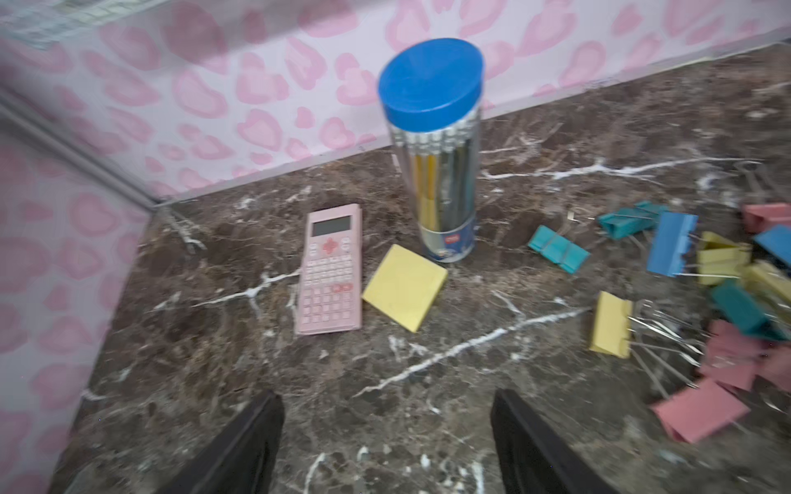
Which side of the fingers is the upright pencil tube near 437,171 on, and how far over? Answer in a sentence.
Measured sideways from the fingers, the position of the upright pencil tube near 437,171 is 37 mm to the right.

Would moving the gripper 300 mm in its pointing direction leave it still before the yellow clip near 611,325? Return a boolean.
false

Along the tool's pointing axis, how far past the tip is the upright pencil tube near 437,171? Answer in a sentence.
The forward offset of the upright pencil tube near 437,171 from the gripper's fingertips along the approach axis is 142 mm.

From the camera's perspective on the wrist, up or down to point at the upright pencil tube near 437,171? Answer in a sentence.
For pointing at the upright pencil tube near 437,171, the required shift in the wrist image is up.

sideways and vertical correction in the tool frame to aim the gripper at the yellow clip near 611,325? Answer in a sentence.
Move the gripper 204 mm to the right and 86 mm down.

